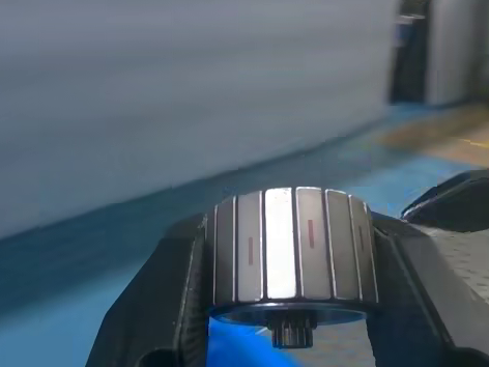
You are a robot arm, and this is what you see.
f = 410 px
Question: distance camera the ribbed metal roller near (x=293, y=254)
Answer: About 7.7 cm

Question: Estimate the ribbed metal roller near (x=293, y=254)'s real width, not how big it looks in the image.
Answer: About 3.2 cm

